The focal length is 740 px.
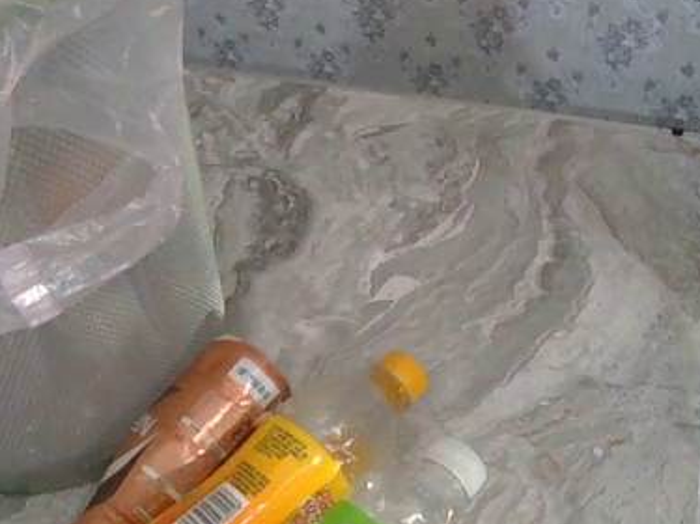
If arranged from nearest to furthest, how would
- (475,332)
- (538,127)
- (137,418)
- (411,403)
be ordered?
(137,418), (411,403), (475,332), (538,127)

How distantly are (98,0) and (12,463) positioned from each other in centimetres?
25.6

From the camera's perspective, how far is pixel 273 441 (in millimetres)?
359

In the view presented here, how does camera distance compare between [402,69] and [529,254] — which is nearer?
[529,254]

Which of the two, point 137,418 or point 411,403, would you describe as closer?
point 137,418

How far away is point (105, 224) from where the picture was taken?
300 mm

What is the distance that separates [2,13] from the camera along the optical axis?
0.222m

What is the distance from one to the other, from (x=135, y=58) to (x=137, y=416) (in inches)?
8.21

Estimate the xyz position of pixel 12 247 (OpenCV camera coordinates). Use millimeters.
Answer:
(-130, -6, 278)

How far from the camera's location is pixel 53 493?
0.413 m

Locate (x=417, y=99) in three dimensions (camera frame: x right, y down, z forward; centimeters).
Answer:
(6.0, -14.6, 66.9)

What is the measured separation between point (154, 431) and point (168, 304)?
0.217ft

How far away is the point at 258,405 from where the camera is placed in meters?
0.386

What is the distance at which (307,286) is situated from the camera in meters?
0.516

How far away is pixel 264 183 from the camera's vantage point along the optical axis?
0.600m

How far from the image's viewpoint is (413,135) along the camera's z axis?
63.3 cm

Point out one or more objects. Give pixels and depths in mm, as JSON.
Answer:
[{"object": "desk", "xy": [577, 379], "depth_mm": 445}, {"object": "brown-label bottle", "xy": [185, 435], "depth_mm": 370}]

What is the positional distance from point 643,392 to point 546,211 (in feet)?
0.548
